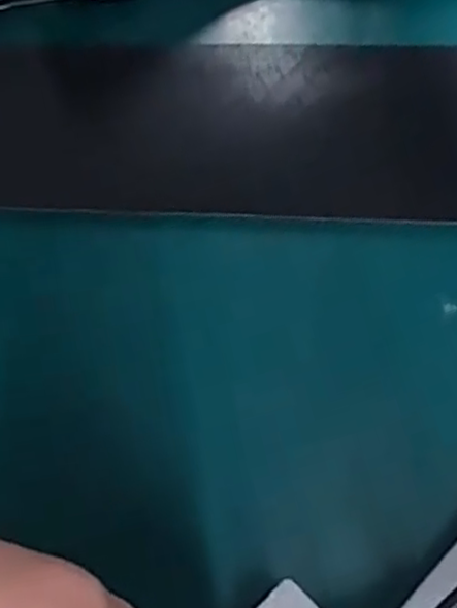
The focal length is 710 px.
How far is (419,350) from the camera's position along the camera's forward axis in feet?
1.020

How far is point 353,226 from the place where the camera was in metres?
0.296

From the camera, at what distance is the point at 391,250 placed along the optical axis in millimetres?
295

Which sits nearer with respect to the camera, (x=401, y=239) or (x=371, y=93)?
(x=401, y=239)

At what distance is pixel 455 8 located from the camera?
36.3cm

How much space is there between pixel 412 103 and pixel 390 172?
0.183 feet

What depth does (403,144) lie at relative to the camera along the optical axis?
39.5 cm

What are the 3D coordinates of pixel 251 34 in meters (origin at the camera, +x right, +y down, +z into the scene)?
(0.011, -0.135, 0.348)

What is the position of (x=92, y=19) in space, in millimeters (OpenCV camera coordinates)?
(-74, -154, 375)

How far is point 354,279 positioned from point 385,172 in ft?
0.442

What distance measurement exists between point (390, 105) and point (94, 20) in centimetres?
16.6

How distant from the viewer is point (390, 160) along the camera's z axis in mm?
407

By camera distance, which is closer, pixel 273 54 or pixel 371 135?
pixel 273 54

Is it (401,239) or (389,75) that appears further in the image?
(389,75)

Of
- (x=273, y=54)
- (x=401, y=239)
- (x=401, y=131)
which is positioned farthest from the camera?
(x=401, y=131)

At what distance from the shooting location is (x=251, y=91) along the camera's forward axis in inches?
14.32

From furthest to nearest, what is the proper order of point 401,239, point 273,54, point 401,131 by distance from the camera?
1. point 401,131
2. point 273,54
3. point 401,239

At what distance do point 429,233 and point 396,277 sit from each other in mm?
24

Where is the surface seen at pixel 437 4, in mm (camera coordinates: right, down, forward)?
(110, -157, 362)

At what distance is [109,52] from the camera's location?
1.174ft

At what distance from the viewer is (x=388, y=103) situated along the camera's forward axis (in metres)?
0.370

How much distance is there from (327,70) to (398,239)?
111mm
